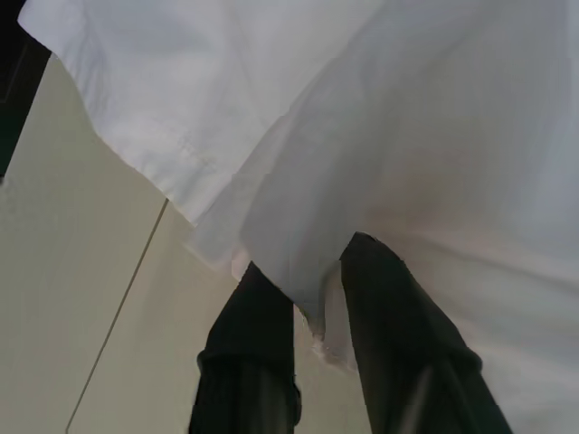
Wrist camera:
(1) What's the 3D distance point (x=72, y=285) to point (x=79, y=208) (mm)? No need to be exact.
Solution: About 41 mm
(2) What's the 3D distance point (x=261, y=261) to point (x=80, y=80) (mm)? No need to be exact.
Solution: About 191 mm
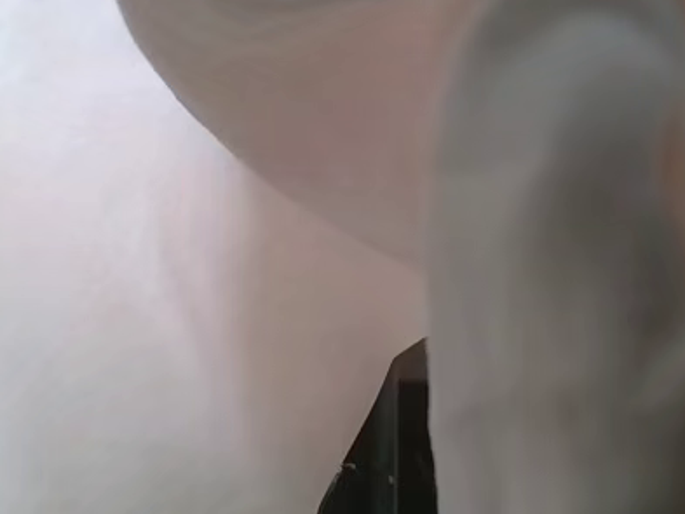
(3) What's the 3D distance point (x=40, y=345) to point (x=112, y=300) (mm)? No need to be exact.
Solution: About 13 mm
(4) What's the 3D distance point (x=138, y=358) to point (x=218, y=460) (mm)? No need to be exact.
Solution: About 22 mm
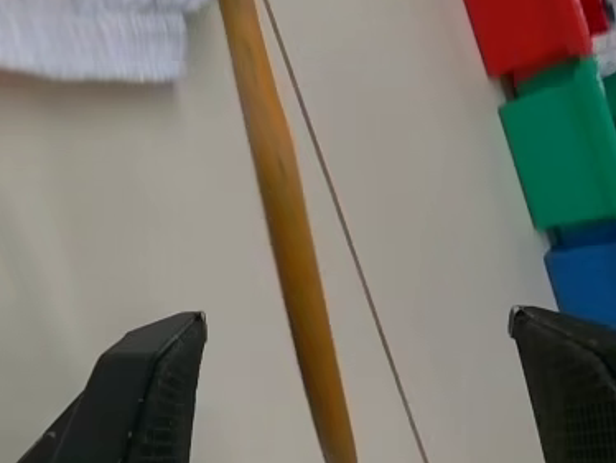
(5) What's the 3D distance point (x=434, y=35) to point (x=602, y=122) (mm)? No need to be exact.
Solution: About 131 mm
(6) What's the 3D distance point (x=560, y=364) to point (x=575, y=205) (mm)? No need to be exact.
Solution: About 441 mm
